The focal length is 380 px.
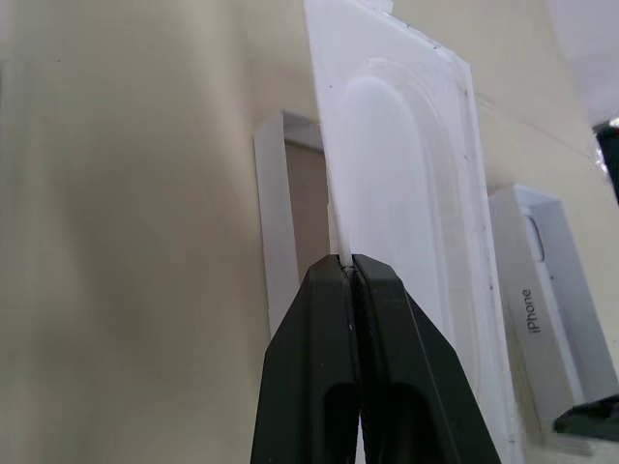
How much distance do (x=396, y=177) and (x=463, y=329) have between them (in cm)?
7.0

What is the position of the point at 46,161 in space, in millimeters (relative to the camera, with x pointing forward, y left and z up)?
(142, 99, 27)

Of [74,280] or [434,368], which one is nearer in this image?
[434,368]

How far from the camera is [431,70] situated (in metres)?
0.171

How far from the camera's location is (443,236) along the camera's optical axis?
162 mm

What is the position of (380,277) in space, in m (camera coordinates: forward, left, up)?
(0.078, -0.014, -0.009)

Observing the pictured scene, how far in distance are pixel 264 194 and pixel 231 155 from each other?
0.091 feet

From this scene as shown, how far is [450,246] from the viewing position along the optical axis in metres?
0.163

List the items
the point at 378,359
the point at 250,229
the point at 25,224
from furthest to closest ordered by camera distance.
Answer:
the point at 250,229
the point at 25,224
the point at 378,359

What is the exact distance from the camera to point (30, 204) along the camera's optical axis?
136 mm

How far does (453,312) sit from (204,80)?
0.161 metres

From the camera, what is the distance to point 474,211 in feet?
0.571

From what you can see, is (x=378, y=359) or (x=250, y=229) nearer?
(x=378, y=359)

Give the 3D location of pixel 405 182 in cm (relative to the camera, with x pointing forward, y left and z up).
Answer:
(15.6, -3.9, 2.1)

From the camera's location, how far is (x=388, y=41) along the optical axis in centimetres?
15.6

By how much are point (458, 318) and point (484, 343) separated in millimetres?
17

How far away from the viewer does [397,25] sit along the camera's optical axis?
161mm

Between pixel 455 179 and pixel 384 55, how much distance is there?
0.061m

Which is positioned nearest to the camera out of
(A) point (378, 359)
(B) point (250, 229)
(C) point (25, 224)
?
(A) point (378, 359)

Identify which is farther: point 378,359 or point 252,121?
point 252,121

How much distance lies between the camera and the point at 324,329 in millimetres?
66

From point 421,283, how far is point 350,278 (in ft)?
0.249

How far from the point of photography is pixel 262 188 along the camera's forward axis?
184 millimetres
